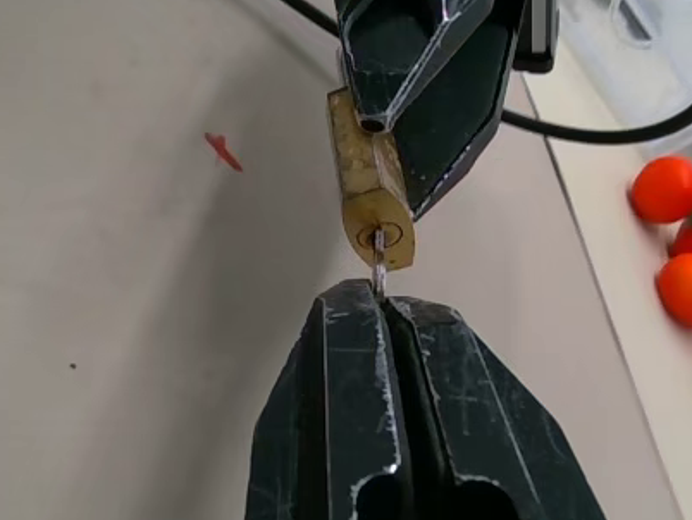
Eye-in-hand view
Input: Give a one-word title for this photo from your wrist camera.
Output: Unlocking
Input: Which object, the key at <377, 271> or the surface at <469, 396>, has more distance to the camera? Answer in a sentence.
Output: The more distant is the key at <377, 271>.
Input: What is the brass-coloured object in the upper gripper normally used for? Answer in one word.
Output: Locking
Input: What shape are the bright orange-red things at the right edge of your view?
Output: Round, like balls
